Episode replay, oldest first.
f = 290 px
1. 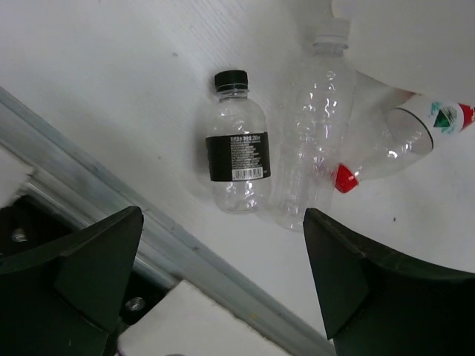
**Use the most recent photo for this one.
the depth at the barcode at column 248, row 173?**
10.5 inches

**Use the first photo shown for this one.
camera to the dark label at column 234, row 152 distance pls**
10.3 inches

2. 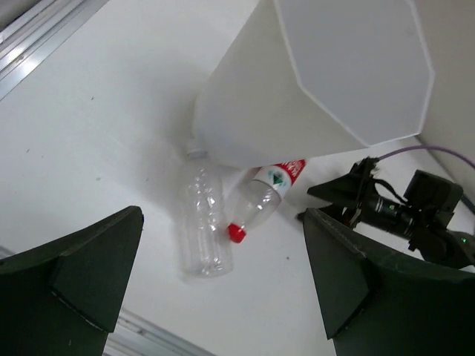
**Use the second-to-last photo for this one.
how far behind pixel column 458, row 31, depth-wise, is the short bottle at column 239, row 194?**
4.4 inches

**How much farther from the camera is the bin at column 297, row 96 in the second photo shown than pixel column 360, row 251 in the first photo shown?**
6.1 inches

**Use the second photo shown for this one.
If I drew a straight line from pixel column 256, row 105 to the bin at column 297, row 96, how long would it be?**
2.4 inches

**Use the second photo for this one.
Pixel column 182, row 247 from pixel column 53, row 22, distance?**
15.1 inches

